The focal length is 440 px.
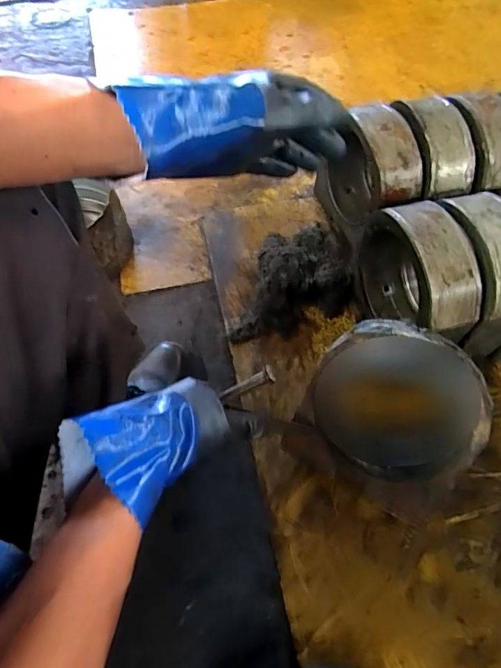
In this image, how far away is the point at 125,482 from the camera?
0.34 m

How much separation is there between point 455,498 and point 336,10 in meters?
1.44

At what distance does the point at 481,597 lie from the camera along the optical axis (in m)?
0.62

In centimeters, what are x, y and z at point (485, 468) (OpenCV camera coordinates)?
(37.7, 21.6, 70.9)

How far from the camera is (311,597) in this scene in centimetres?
62.3

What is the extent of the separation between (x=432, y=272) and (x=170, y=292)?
0.48 m

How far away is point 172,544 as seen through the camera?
0.64m

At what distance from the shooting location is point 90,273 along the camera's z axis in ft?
1.47

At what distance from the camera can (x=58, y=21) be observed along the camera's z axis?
1.45 meters

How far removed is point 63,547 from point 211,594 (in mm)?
388

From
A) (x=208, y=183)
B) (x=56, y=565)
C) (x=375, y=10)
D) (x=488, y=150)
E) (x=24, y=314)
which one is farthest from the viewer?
(x=375, y=10)

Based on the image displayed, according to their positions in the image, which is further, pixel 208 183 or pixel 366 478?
pixel 208 183

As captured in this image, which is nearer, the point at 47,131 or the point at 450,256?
the point at 47,131

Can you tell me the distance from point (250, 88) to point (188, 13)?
134.6 centimetres

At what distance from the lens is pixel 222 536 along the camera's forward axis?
0.65 meters

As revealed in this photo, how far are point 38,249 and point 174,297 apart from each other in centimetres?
49.1

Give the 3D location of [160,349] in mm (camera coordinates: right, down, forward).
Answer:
(-150, 26, 737)

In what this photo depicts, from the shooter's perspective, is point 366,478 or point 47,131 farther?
point 366,478

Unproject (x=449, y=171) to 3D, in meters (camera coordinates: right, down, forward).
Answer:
(0.333, -0.272, 0.740)

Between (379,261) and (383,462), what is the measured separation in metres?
0.36

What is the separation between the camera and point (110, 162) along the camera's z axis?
12.71 inches

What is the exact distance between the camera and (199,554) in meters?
0.64

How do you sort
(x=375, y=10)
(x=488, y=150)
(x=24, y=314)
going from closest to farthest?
(x=24, y=314) → (x=488, y=150) → (x=375, y=10)
